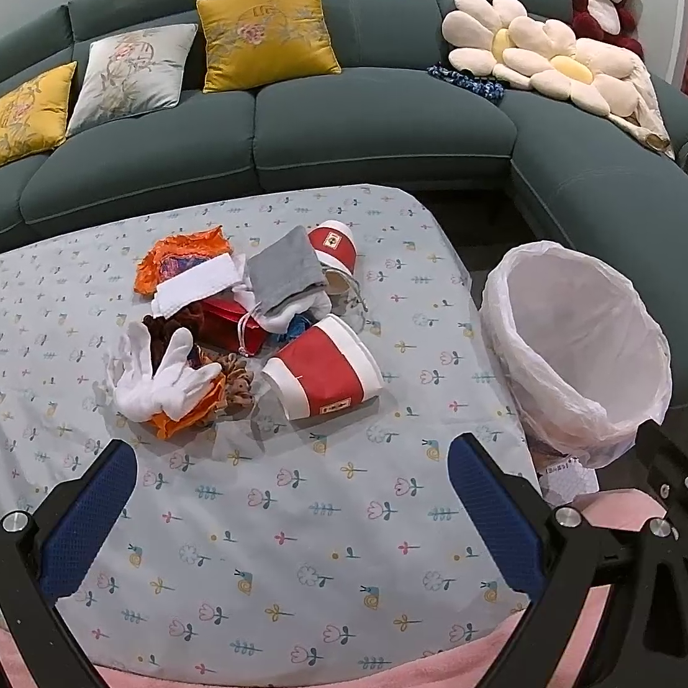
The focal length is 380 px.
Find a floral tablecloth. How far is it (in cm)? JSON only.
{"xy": [287, 544], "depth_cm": 26.6}
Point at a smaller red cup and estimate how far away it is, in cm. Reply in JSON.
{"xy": [334, 247], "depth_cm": 40.7}
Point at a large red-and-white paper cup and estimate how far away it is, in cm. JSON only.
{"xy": [324, 371], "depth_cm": 31.8}
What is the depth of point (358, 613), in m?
0.23
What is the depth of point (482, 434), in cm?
29.9
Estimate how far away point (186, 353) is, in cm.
34.4
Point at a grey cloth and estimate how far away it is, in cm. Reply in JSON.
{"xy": [287, 266], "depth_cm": 38.0}
